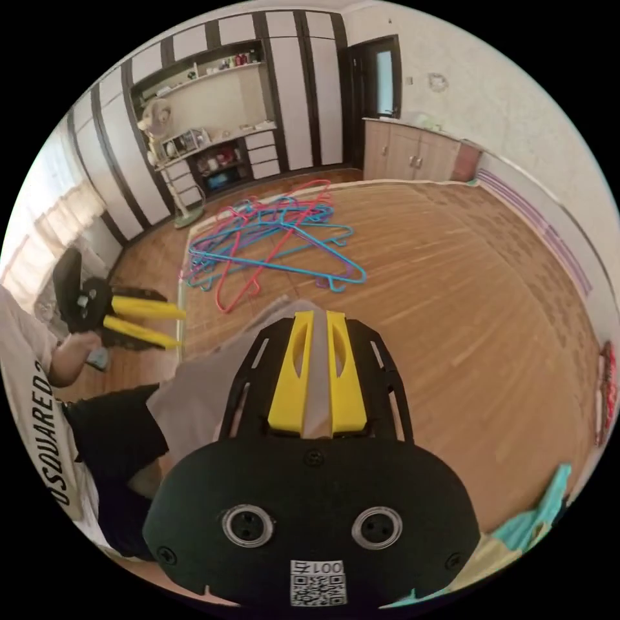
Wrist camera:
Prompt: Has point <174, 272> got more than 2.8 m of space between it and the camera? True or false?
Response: false

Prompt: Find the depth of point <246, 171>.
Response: ~2.007 m

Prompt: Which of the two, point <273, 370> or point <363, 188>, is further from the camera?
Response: point <363, 188>

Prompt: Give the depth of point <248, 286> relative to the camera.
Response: ~0.402 m

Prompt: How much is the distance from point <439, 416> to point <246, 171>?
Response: ~3.060 m

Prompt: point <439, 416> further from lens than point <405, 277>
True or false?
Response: false

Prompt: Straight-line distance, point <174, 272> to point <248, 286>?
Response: ~1.571 m

